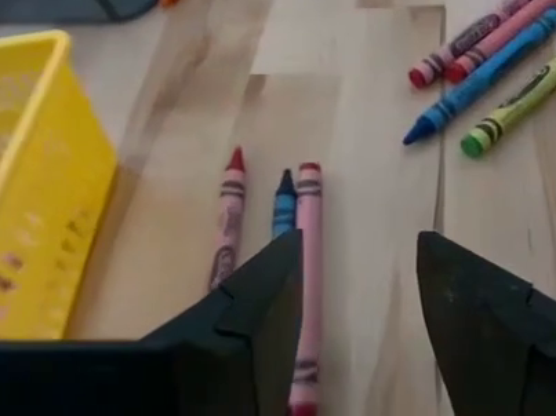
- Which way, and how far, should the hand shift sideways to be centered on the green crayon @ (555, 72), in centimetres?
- 7.9 cm to the right
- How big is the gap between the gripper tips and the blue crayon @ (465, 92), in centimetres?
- 9.2 cm
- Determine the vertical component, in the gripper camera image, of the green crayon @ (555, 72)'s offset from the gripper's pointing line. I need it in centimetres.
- 3.3 cm up
